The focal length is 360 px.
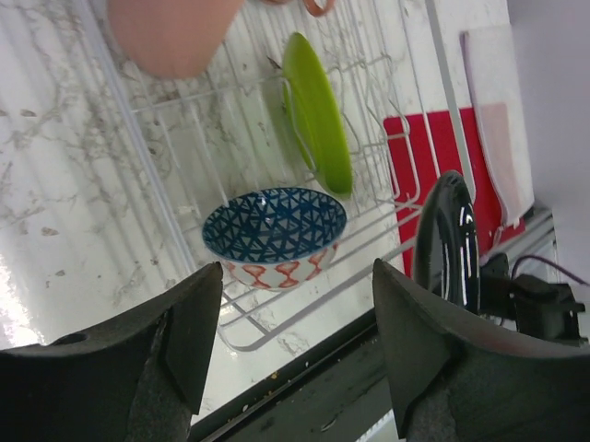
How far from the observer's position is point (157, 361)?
0.267ft

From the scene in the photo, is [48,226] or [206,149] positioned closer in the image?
[48,226]

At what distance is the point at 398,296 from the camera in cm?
10.6

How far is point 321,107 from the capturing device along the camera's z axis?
0.848ft

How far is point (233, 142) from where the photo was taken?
1.174 ft

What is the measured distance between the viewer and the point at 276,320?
1.290ft

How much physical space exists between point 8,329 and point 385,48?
49.3 cm

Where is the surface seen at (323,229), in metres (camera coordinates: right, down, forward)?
(0.020, 0.007, 0.326)

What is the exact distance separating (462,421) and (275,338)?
34.2cm

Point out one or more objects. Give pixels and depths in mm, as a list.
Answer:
- small bowl [274,236]: 346 mm
- lime-green round plate [317,110]: 261 mm

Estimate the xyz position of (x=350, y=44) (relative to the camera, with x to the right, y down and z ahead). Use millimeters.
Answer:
(61, -215, 435)

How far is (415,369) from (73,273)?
11.36 inches

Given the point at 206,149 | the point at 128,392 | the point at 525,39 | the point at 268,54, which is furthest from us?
the point at 525,39

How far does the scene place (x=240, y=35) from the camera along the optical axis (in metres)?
0.357

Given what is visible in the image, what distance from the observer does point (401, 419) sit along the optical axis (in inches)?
4.08

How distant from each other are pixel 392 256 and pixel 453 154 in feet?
0.650

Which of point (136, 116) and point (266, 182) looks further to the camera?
point (266, 182)

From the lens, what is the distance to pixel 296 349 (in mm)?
410
